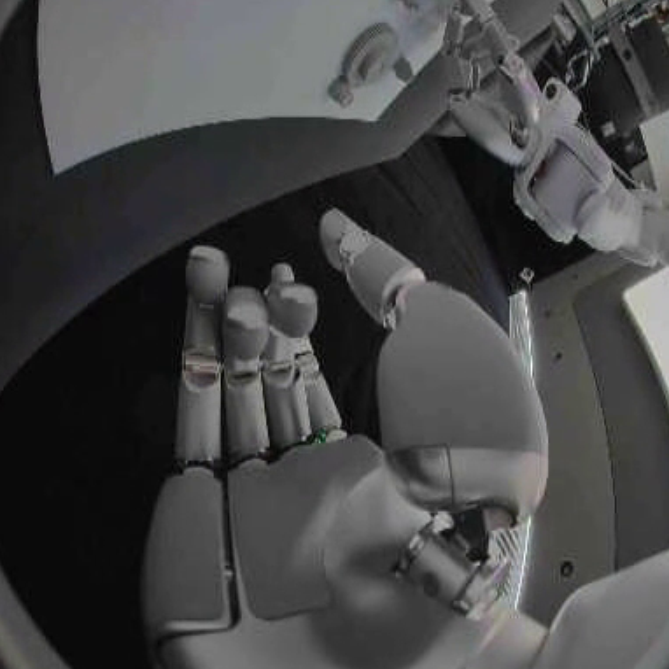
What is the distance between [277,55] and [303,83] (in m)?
0.048

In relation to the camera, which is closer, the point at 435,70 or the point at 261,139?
the point at 261,139

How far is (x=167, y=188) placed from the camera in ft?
0.502

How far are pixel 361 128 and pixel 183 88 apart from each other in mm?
314

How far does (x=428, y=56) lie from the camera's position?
0.212 metres

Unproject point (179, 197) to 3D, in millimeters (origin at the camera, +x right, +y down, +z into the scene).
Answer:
(-144, -96, 175)

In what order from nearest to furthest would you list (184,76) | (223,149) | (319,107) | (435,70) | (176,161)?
(184,76) < (176,161) < (223,149) < (319,107) < (435,70)

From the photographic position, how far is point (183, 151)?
0.136 metres

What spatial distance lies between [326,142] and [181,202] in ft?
0.706

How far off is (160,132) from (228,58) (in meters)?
0.055

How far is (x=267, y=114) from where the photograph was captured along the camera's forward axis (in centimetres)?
16.3

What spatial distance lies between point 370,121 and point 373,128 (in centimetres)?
4.6

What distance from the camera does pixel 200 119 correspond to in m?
0.119

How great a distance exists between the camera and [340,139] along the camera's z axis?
12.32 inches

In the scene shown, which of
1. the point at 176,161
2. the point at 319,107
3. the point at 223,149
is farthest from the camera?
the point at 319,107

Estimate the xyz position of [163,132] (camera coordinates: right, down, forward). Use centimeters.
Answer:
(-10.9, -9.7, 10.3)

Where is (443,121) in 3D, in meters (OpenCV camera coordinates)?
(0.481, -0.744, 0.799)

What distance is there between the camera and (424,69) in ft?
0.814

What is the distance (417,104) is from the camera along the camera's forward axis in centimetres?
36.9

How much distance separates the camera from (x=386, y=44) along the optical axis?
142 millimetres

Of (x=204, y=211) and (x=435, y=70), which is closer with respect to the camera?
(x=204, y=211)

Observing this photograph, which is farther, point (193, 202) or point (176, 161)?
point (193, 202)

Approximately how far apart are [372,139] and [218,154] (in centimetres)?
34.4
